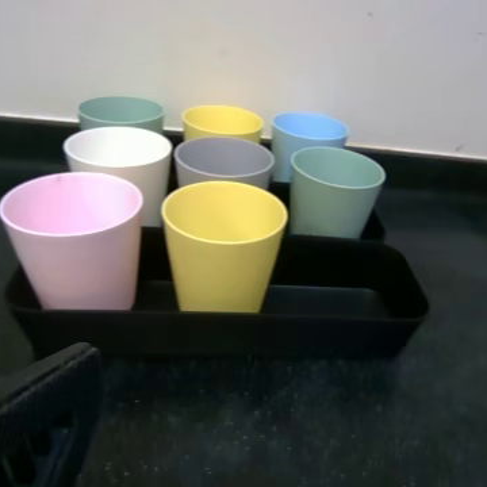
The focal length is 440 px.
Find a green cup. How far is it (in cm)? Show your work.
Pixel: (322, 196)
Edges: (291, 191), (378, 193)
Apparent size = √((378 − 291)² + (193 − 191)²) = 87 px
Physical size ≈ 7.0 cm
Depth = focal length × physical size ÷ apparent size = 440 × 7.0 ÷ 87 = 35.4 cm
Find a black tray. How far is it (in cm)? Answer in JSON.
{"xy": [361, 292], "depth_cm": 36.4}
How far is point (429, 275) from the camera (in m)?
0.400
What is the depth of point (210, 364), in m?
0.286
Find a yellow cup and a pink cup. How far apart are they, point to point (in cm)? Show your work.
Yellow cup: at (223, 215), depth ≈ 31.1 cm
Pink cup: at (68, 211), depth ≈ 28.5 cm
Gap in the image plane ≈ 9.8 cm
Depth gap = 31.1 − 28.5 = 2.6 cm
Total distance = √(gap in the image plane² + depth gap²) = √(9.8² + 2.6²) = 10.1 cm
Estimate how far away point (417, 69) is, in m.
0.472
